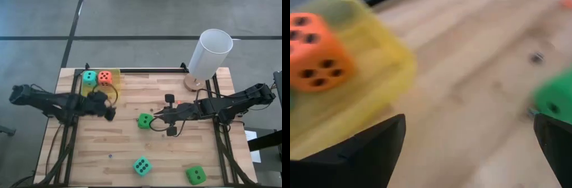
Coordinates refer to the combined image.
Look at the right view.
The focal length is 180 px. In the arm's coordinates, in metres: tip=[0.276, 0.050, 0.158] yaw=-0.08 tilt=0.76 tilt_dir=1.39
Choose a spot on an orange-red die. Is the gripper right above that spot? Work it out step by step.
Orange-red die: pixel (307, 50)
Going straight down, the gripper lands at: (450, 148)
Error right in the image ≈ -0.181 m
Error up in the image ≈ 0.103 m
Image right, in the arm's axes = (cos(yaw), sin(yaw)) = (cos(-0.08), sin(-0.08)) = (0.997, -0.080)
Image up, in the arm's axes = (-sin(yaw), cos(yaw)) = (0.080, 0.997)
Move = error right × image right + error up × image up = -0.181 × (0.997, -0.080) + 0.103 × (0.080, 0.997) = (-0.172, 0.117) m
New position = tip + move = (0.276, 0.050) + (-0.172, 0.117) = (0.104, 0.167) m
Length of the move = √((-0.172)² + 0.117²) = 0.208 m
Lined up (within 0.02 m)? 0.208 ≥ 0.02, so no
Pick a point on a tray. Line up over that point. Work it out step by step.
Tray: pixel (386, 70)
Going straight down, the gripper lands at: (450, 148)
Error right in the image ≈ -0.109 m
Error up in the image ≈ 0.125 m
Image right, in the arm's axes = (cos(yaw), sin(yaw)) = (cos(-0.08), sin(-0.08)) = (0.997, -0.080)
Image up, in the arm's axes = (-sin(yaw), cos(yaw)) = (0.080, 0.997)
Move = error right × image right + error up × image up = -0.109 × (0.997, -0.080) + 0.125 × (0.080, 0.997) = (-0.099, 0.133) m
New position = tip + move = (0.276, 0.050) + (-0.099, 0.133) = (0.177, 0.183) m
Length of the move = √((-0.099)² + 0.133²) = 0.166 m
Lined up to begin with (within 0.02 m)? 0.166 ≥ 0.02, so no
